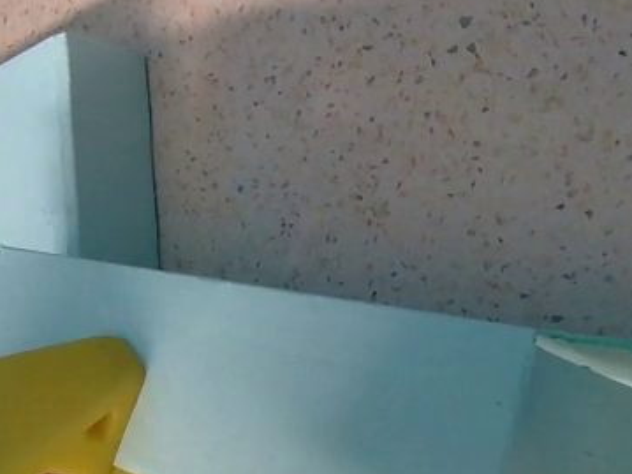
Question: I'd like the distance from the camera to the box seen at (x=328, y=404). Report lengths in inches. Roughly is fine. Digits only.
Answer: 4

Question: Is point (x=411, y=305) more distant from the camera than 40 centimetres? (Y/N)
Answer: N

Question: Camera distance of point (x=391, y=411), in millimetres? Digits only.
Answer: 100

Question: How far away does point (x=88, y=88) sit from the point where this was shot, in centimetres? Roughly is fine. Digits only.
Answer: 29

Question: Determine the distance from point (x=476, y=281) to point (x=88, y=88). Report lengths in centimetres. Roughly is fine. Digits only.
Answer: 18

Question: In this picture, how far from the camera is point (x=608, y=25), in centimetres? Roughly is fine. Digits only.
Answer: 19

